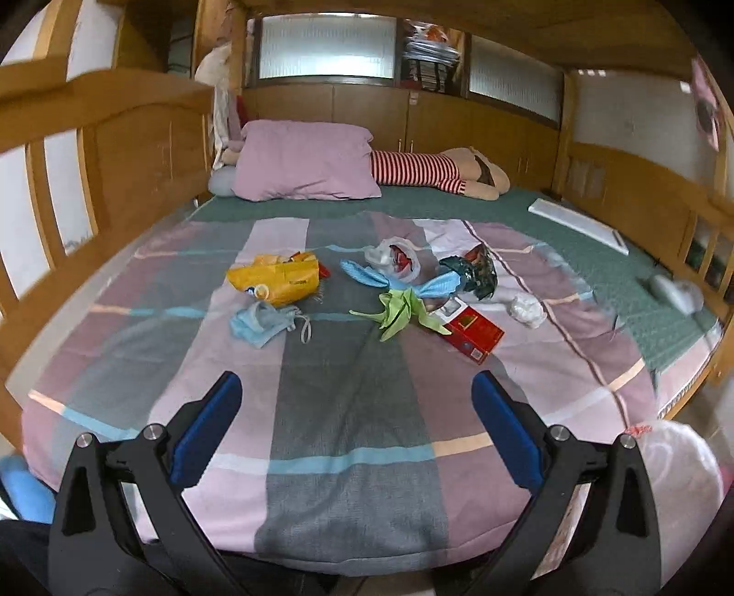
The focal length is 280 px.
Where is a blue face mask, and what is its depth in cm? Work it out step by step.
Pixel: (262, 322)
Opposite edges: (257, 301), (275, 335)
Size in the image = √((275 − 257)² + (335 − 301)²) = 38 px
Real size ≈ 4.4 cm
Distance = focal length × real size / size in the image = 280 × 4.4 / 38 = 32.4 cm
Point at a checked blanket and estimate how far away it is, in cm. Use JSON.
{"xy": [344, 435], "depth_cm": 22.6}
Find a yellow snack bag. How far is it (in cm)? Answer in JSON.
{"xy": [275, 278], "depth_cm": 30.2}
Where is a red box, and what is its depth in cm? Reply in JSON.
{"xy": [473, 331], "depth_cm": 31.8}
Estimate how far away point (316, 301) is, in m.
0.397
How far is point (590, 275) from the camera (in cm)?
53.2
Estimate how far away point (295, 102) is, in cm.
115.1
